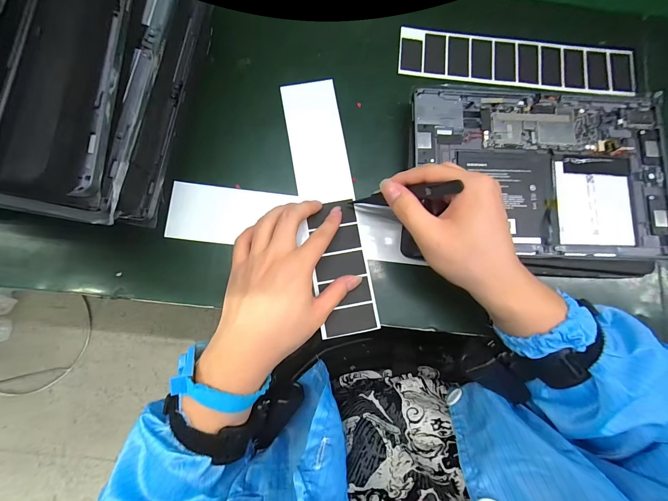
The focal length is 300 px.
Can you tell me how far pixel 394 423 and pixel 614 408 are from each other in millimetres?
173

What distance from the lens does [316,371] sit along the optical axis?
353 mm

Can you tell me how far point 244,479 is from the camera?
24.2cm

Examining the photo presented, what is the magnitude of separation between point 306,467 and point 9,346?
122.9cm

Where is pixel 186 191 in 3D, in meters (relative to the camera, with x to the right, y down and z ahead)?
(-0.148, -0.059, 0.305)

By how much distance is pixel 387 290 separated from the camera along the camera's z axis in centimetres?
30.4

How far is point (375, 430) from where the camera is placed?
0.261m

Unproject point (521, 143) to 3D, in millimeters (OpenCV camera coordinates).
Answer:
(186, -106, 301)

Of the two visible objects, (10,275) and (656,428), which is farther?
(10,275)

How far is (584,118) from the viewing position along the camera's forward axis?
0.998ft

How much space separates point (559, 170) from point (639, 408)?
20.8 cm

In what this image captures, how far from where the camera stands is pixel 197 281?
30.0 centimetres

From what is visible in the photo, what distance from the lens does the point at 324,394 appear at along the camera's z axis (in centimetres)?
28.0

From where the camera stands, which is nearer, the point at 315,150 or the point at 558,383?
the point at 558,383

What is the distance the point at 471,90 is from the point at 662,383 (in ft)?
0.955

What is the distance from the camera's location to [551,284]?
32.1cm

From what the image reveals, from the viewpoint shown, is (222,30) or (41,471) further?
(41,471)

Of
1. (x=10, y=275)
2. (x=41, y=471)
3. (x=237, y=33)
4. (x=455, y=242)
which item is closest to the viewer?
(x=455, y=242)

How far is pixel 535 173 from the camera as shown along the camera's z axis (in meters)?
0.295

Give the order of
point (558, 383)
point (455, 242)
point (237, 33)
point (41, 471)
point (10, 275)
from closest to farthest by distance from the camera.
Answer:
point (455, 242)
point (558, 383)
point (10, 275)
point (237, 33)
point (41, 471)

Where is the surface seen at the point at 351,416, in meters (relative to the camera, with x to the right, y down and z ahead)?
(0.017, 0.158, 0.289)

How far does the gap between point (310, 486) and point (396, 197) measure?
8.35 inches

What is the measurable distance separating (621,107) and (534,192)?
0.430 feet
